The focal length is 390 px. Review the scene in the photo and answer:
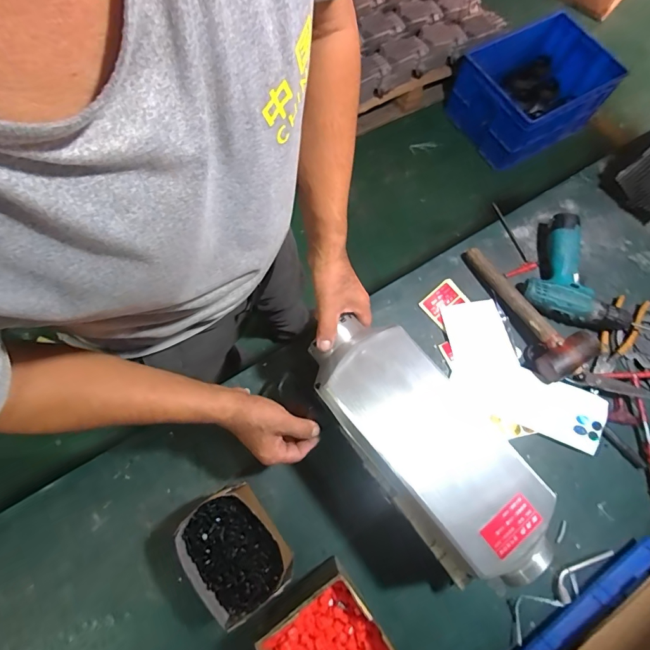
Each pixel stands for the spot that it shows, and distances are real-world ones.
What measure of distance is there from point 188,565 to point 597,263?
87.1 centimetres

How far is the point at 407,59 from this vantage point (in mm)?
1583

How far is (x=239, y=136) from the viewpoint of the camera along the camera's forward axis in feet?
0.81

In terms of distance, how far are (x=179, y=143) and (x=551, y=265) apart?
0.72 m

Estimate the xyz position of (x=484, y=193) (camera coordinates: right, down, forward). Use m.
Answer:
(0.649, -0.534, 1.575)

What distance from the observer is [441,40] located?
5.247 ft

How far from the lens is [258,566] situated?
20.80 inches

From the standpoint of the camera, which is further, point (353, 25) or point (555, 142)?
point (555, 142)

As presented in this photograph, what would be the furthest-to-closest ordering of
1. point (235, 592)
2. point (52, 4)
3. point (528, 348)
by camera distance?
point (528, 348), point (235, 592), point (52, 4)

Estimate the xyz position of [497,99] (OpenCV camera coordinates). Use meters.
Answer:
(0.675, -0.883, 1.522)

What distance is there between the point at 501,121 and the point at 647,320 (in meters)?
1.13

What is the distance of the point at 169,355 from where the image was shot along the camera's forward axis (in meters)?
0.55

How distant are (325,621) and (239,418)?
29.7 centimetres

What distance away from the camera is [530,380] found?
2.208ft

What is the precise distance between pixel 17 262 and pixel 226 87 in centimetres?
14.4

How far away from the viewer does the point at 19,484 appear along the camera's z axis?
3.724ft

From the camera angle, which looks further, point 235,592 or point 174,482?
point 174,482

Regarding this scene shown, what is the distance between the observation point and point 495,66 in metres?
1.71

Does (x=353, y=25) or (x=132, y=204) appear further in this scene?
(x=353, y=25)

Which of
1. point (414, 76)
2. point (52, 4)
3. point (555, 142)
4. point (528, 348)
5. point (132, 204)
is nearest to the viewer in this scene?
point (52, 4)

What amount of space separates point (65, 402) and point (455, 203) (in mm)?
1574

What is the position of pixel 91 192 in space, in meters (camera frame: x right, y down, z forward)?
(-0.116, -0.066, 0.193)

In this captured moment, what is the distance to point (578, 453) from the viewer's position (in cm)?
65.2
